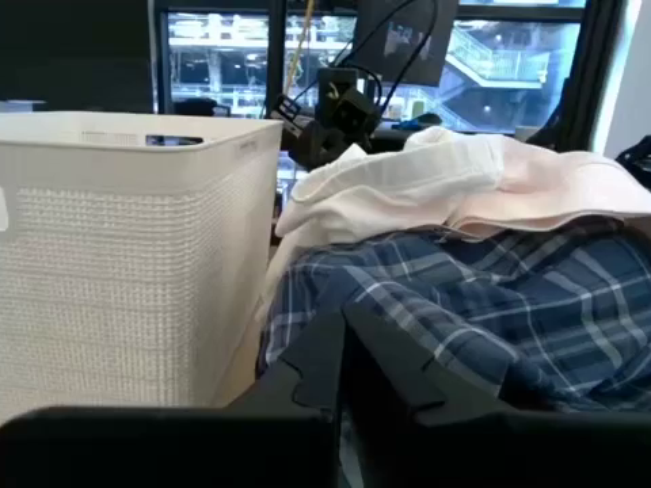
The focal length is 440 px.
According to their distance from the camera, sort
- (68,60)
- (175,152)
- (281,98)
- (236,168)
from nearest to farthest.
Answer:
(175,152), (236,168), (281,98), (68,60)

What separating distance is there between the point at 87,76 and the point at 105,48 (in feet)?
0.718

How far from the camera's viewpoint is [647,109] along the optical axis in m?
2.325

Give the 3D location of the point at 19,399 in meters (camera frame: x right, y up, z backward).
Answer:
(-0.224, -0.114, -0.301)

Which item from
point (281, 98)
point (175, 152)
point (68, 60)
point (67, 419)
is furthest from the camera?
point (68, 60)

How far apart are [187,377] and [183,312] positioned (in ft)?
0.180

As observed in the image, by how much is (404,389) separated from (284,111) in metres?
0.561

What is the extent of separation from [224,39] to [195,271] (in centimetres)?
306.7

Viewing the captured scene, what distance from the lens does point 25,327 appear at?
0.275m

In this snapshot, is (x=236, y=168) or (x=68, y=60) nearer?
(x=236, y=168)

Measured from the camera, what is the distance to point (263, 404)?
58 mm

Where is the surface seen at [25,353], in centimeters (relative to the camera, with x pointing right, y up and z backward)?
(-20.7, -7.5, -28.4)

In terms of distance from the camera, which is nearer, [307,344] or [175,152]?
[307,344]

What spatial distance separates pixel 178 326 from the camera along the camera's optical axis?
273mm

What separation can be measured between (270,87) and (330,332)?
1.251 m

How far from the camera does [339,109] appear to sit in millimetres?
608

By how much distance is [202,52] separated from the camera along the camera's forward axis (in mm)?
2948

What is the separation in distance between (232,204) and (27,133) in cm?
32.1

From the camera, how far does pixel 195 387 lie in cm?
31.5

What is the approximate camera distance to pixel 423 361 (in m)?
0.072

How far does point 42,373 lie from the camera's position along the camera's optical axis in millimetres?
289

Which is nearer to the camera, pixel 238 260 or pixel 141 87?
pixel 238 260

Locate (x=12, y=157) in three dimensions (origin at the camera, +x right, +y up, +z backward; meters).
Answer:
(-0.175, 0.048, -0.231)
